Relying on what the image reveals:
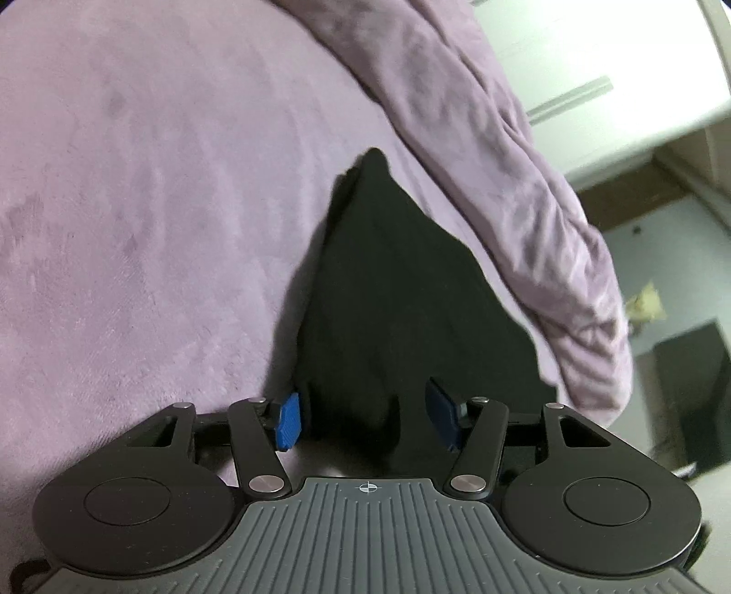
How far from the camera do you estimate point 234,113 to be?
7.25 inches

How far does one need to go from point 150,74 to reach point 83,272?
13.4 cm

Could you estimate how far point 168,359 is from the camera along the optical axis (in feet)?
0.352

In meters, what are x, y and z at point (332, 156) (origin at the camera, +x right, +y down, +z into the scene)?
(-0.026, -0.116, 0.255)

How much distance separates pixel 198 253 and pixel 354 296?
84mm

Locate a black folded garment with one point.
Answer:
(392, 297)

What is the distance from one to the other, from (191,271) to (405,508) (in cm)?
12.0

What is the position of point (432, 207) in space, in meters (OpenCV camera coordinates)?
(0.079, -0.109, 0.381)

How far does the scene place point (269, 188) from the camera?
0.616 feet

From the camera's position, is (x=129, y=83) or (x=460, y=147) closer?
(x=129, y=83)

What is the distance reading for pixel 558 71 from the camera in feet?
4.561

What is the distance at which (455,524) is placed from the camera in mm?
49

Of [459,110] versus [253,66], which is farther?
[459,110]

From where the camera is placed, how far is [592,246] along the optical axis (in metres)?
0.551

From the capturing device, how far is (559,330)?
59.6 cm

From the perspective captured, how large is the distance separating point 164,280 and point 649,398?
241.3 centimetres

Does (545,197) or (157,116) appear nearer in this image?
(157,116)

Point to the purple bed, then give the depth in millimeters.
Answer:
[136, 205], 117 millimeters

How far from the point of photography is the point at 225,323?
0.133 m
